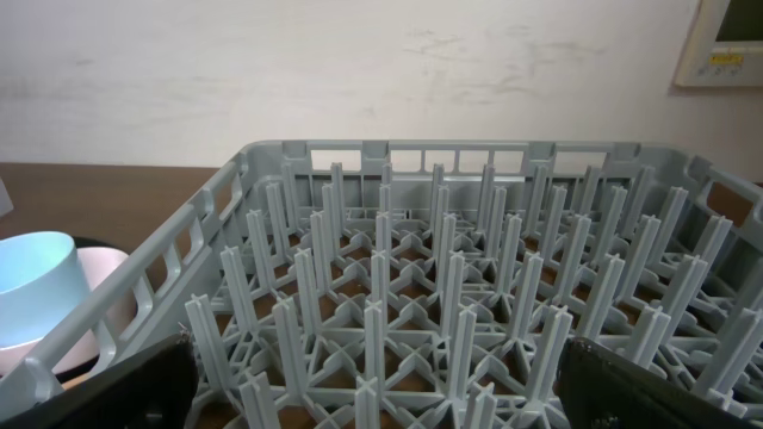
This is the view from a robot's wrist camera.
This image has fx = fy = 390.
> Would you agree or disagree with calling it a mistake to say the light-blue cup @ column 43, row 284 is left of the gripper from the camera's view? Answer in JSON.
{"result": "disagree"}
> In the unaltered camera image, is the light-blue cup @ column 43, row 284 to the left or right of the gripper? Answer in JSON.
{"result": "left"}
